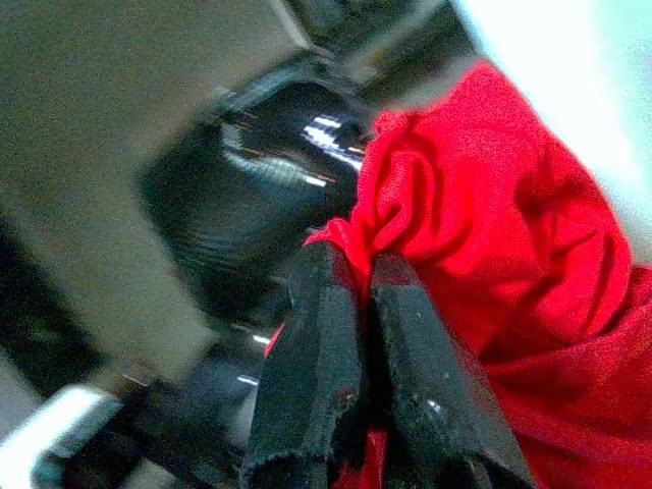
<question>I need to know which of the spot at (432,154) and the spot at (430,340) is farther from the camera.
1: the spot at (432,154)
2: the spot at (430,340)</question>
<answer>1: the spot at (432,154)</answer>
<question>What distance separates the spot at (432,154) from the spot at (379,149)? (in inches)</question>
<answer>0.6 inches.</answer>
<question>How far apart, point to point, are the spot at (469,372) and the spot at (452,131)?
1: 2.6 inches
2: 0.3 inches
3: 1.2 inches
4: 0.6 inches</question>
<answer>1: 2.6 inches</answer>
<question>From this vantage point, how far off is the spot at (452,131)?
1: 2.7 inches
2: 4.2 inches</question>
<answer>2: 4.2 inches</answer>
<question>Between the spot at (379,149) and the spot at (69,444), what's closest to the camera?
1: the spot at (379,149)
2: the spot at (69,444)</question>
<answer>1: the spot at (379,149)</answer>
